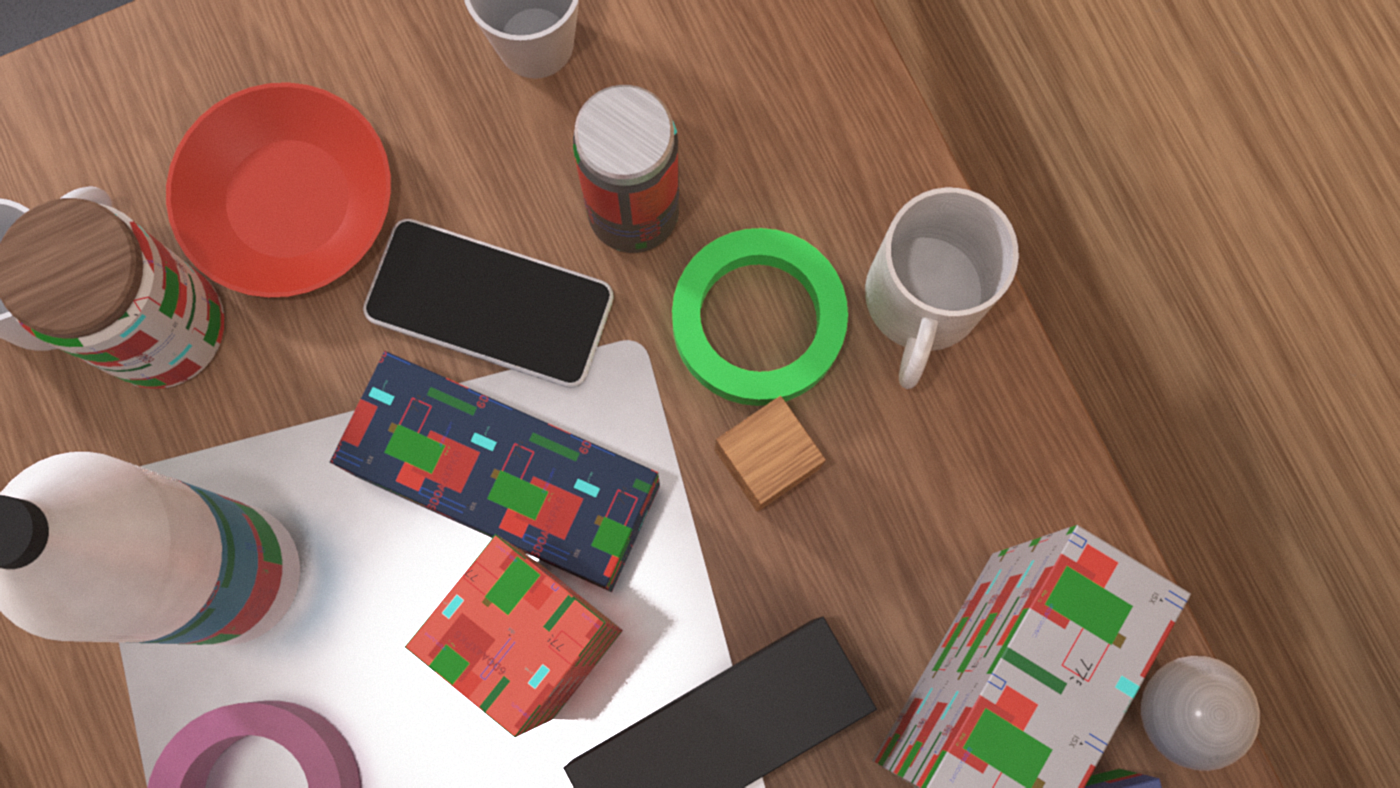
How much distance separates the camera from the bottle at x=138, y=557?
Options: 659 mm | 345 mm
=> 659 mm
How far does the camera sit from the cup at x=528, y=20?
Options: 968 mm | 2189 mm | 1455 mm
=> 968 mm
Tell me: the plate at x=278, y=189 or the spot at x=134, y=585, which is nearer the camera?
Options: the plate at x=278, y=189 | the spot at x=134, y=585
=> the spot at x=134, y=585
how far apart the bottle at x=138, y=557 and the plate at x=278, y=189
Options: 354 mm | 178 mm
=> 354 mm
